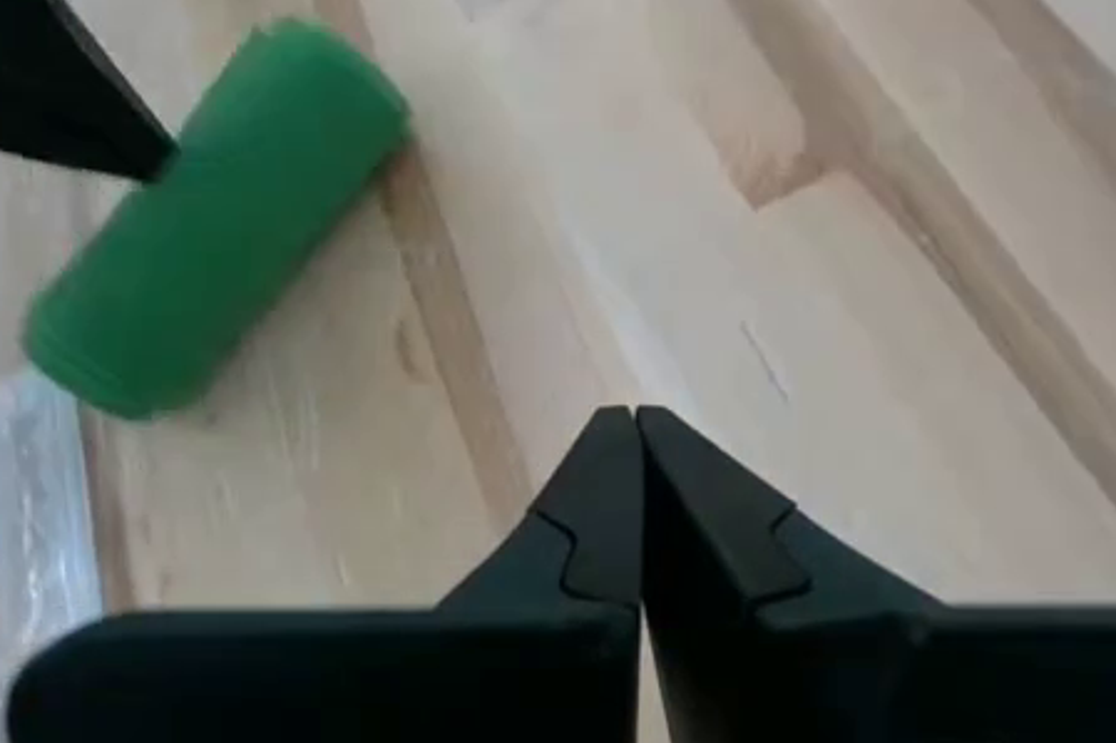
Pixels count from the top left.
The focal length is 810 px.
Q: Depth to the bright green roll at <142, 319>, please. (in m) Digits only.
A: 0.192
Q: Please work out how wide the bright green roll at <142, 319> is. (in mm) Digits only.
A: 40
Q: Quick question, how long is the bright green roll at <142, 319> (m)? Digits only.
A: 0.107
